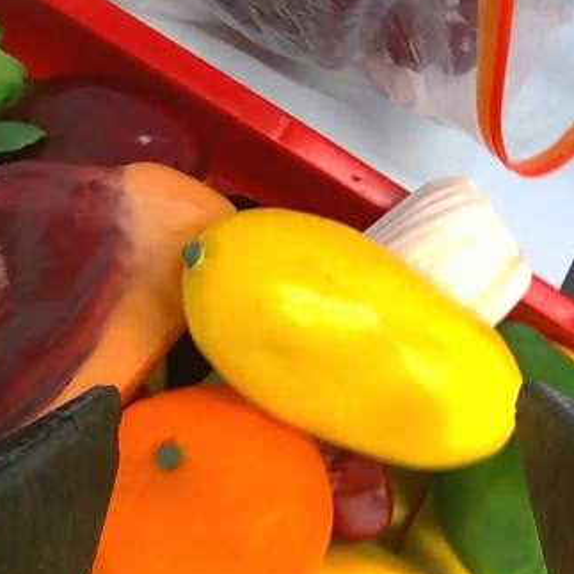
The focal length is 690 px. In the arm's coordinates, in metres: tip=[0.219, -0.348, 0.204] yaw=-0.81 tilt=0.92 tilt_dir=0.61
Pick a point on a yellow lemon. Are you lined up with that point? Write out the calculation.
Yellow lemon: pixel (347, 331)
Going straight down, the gripper lands at: (305, 381)
Error right in the picture ≈ 0.010 m
Error up in the picture ≈ 0.012 m
Picture right, in the arm's axes = (cos(yaw), sin(yaw)) = (cos(-0.81), sin(-0.81)) = (0.689, -0.724)
Picture up, in the arm's axes = (-sin(yaw), cos(yaw)) = (0.724, 0.689)
Move = error right * picture right + error up * picture up = 0.010 * (0.689, -0.724) + 0.012 * (0.724, 0.689) = (0.016, 0.001) m
Target = tip + move = (0.219, -0.348) + (0.016, 0.001) = (0.235, -0.347) m
Distance to move = sqrt(0.016^2 + 0.001^2) = 0.016 m
Lined up (within 0.02 m)? 0.016 < 0.02, so yes
